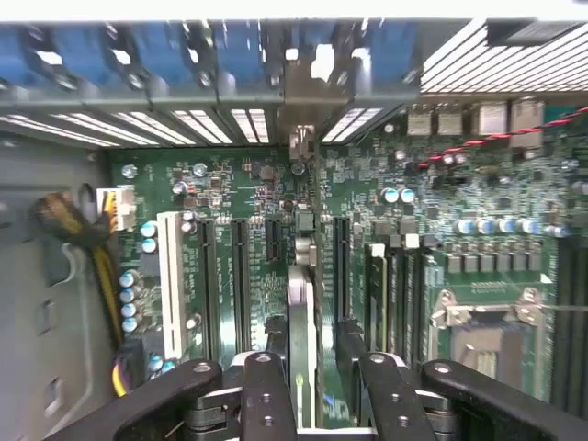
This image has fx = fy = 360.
Question: Estimate the true distance between the processor socket at (x=491, y=341) and the green motherboard at (x=240, y=184).
Answer: 0.19 m.

Question: Give an estimate of the distance between point (x=105, y=171) and point (x=56, y=307).
Answer: 0.08 m.

Question: Please tell me the depth of the processor socket at (x=491, y=341) as seen from the camera.
Answer: 0.23 m.

Question: between the green motherboard at (x=240, y=184) and point (x=475, y=71) which is further from camera
Answer: The green motherboard at (x=240, y=184).

Question: in the picture how much farther away point (x=105, y=171) is than point (x=147, y=79)
Answer: 0.11 m.

